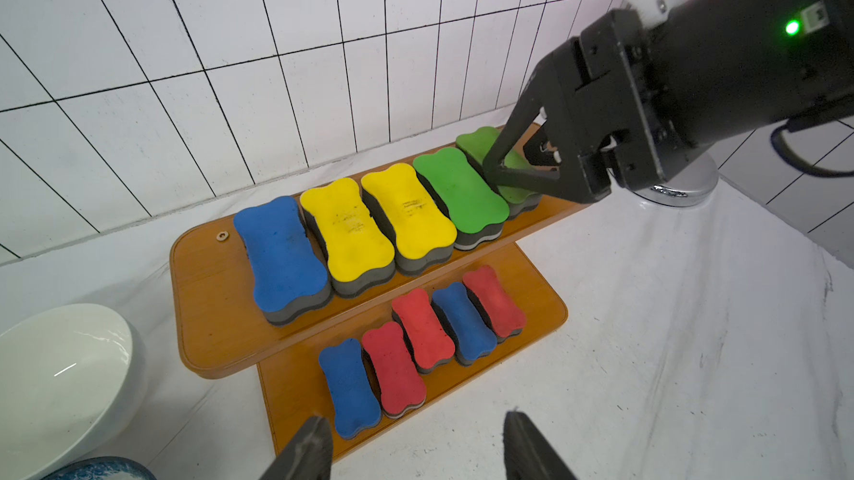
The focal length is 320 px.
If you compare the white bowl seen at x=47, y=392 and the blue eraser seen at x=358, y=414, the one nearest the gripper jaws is the blue eraser.
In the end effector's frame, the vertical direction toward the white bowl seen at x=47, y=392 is down.
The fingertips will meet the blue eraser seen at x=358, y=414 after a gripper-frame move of 0.038 m left, 0.137 m down and 0.105 m forward.
